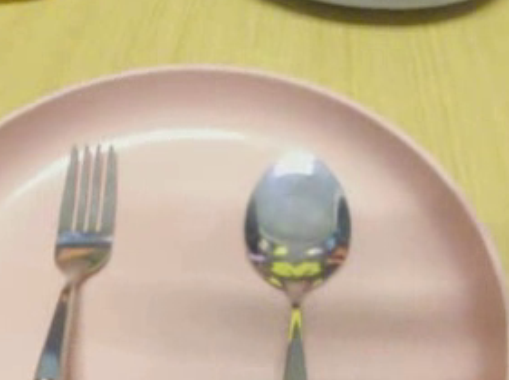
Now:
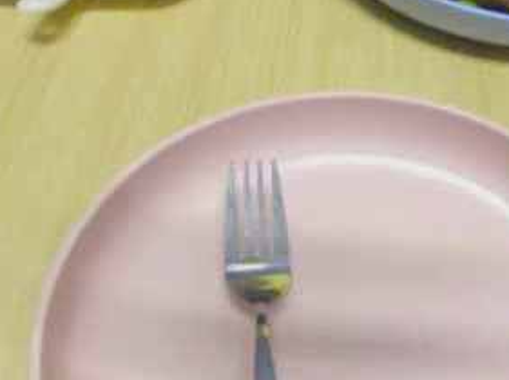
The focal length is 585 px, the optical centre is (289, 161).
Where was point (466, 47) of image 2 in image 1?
[331, 13]
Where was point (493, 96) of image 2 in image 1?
[355, 61]
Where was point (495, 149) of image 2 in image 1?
[329, 113]
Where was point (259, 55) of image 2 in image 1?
[121, 36]
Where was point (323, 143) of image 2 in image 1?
[155, 117]
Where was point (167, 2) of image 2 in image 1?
out of view
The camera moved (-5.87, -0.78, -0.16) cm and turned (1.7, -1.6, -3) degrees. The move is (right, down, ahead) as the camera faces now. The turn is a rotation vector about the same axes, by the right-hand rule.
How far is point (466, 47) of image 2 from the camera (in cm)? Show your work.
Match in image 1: (331, 13)
Lens distortion: too large to triangulate
Estimated depth ~ 30.4 cm
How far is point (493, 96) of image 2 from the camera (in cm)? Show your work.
Match in image 1: (355, 61)
Lens distortion: too large to triangulate
Estimated depth ~ 27.9 cm
